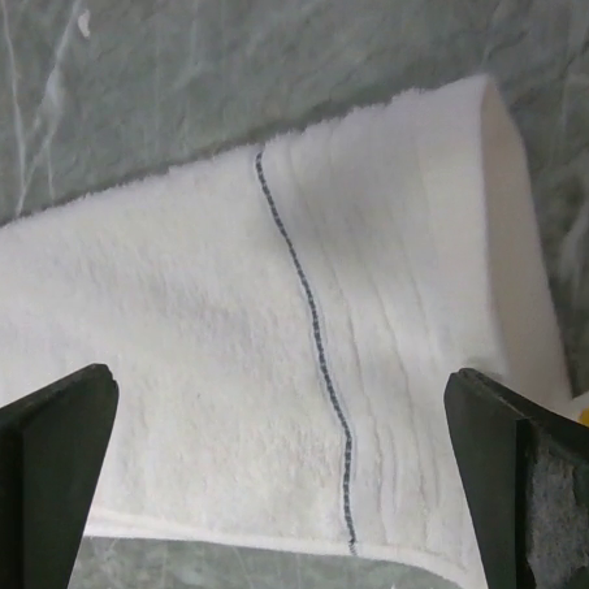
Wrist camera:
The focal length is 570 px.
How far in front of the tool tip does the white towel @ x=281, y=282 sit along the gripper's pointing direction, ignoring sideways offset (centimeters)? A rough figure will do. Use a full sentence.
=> The fingertips would draw even with the white towel @ x=281, y=282 after a forward move of 5cm.
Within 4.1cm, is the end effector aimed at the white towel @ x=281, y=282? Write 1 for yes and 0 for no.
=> 1
